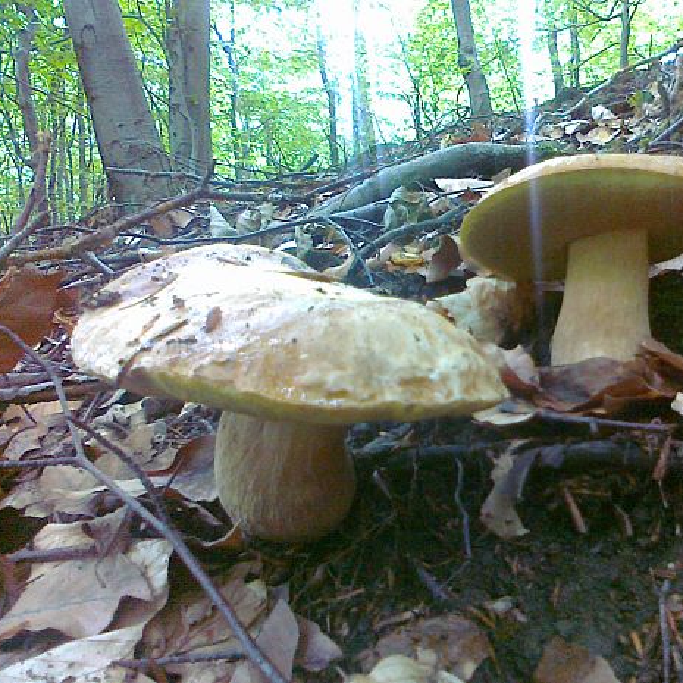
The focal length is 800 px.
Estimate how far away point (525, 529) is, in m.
0.27
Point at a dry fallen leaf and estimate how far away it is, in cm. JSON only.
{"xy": [87, 580], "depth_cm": 28.4}
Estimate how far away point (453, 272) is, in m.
0.42
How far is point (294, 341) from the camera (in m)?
0.23
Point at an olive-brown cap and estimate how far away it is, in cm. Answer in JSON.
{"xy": [278, 342], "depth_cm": 23.2}
